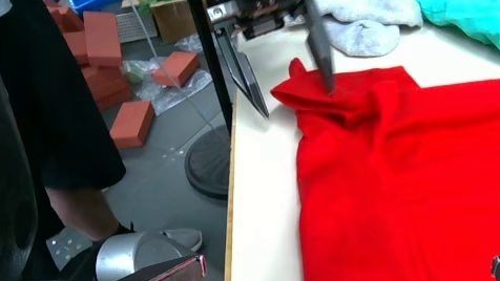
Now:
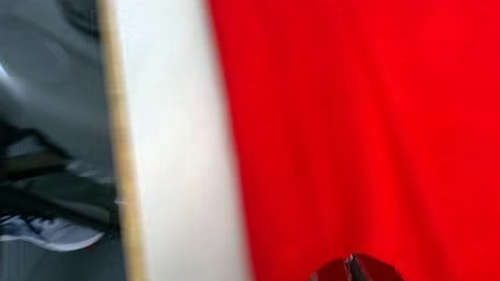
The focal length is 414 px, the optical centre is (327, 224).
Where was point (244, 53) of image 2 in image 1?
out of view
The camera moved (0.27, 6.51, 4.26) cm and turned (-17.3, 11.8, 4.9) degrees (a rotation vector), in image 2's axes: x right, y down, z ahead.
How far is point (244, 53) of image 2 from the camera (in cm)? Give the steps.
Same point in image 1: out of view, so can't triangulate
Depth ≈ 18.0 cm
